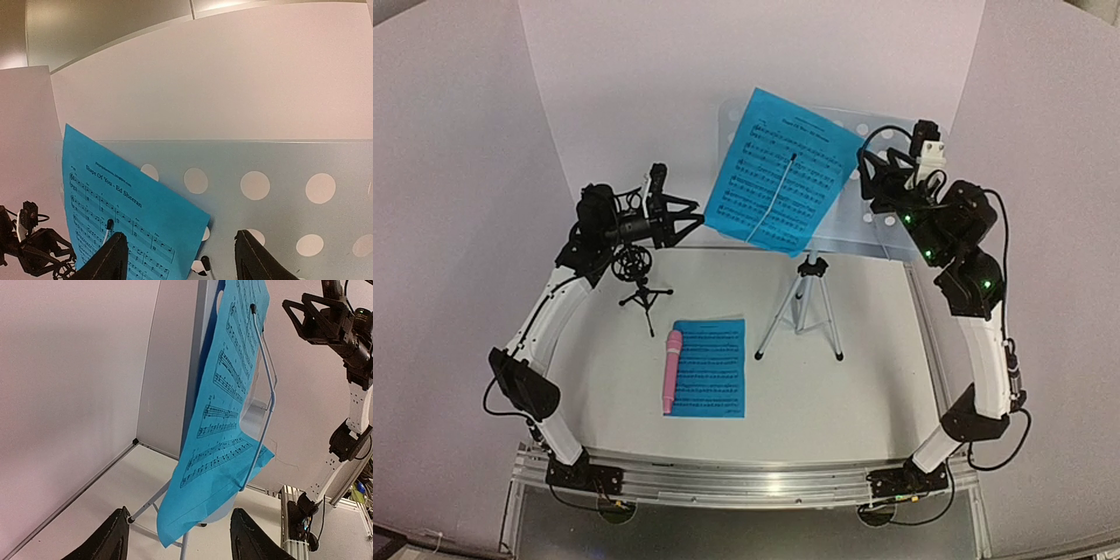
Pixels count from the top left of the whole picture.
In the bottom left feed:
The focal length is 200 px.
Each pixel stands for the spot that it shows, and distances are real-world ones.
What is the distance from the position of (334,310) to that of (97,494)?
79.6 centimetres

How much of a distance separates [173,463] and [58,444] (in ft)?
1.65

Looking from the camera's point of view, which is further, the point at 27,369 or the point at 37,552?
the point at 37,552

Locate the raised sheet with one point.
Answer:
(228, 415)

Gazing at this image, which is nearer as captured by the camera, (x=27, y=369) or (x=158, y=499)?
(x=27, y=369)

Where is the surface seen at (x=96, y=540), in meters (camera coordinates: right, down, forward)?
(-0.033, 0.047, 0.061)

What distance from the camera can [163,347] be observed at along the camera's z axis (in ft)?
2.45

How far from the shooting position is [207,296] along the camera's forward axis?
9.2cm

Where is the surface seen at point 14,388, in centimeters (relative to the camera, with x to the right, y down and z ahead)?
(-34.0, -5.8, 30.2)

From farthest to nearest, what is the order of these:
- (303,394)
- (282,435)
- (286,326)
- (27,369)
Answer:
(282,435) → (303,394) → (286,326) → (27,369)

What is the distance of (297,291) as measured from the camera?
0.51 meters

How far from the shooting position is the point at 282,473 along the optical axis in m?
0.78

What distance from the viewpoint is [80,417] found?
1.756 feet

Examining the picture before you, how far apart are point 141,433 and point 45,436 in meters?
0.54

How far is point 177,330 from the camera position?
706mm

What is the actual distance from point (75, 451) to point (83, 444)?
0.04 metres

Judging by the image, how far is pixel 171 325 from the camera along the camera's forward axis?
706 mm

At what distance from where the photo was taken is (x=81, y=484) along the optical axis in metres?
0.62
